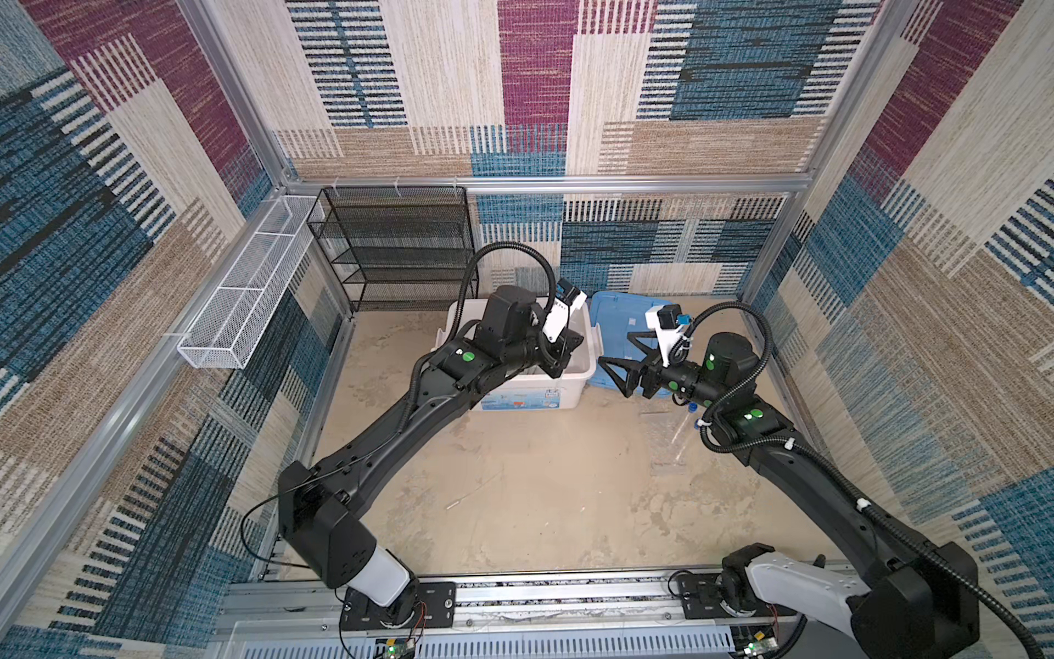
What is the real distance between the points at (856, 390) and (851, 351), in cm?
8.2
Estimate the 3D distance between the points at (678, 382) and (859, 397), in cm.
49.1
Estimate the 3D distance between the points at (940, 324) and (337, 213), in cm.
120.7
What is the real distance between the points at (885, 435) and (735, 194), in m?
0.621
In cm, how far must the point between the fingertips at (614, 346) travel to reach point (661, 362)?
10.5
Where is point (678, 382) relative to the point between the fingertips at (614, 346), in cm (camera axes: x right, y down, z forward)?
8.2, 5.5, -9.0
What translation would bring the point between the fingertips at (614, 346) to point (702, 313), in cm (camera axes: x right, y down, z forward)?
10.7, -5.0, -12.1
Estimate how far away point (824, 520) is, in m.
0.484
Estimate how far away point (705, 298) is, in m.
1.284
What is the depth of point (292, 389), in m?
0.983
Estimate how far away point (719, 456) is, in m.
0.925
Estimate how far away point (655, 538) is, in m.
0.819
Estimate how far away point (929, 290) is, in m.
0.697
